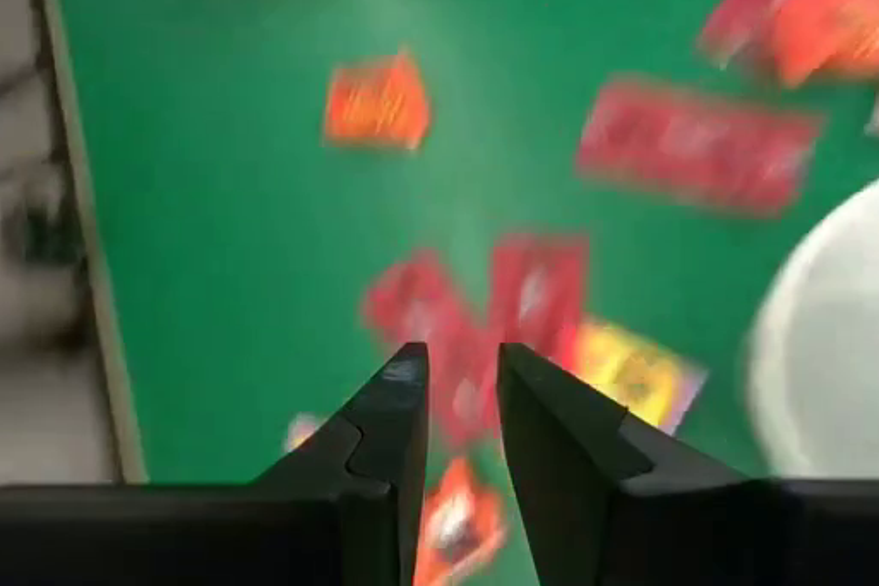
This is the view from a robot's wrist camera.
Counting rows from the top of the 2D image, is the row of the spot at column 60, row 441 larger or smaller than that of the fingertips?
larger
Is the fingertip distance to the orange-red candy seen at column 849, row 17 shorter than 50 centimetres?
yes
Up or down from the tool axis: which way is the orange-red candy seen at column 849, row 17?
up
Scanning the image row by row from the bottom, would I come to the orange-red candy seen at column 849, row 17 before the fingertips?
no
